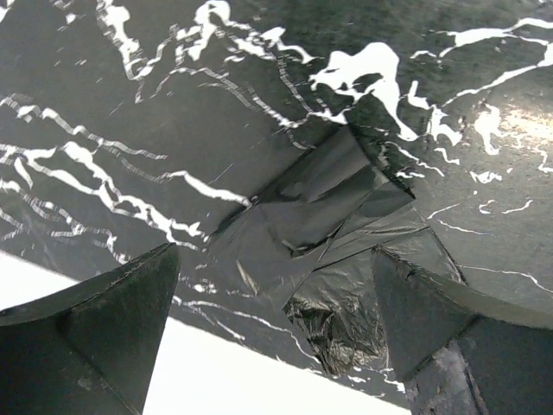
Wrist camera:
How far does the camera sit from point (184, 366)? Tell me briefly.
=> About 31cm from the camera.
Point (340, 329) — depth? Tell me briefly.
=> Maybe 23cm.
Say which is more distant from the camera: point (143, 236) or point (81, 46). Tell me briefly.
=> I'd go with point (143, 236).
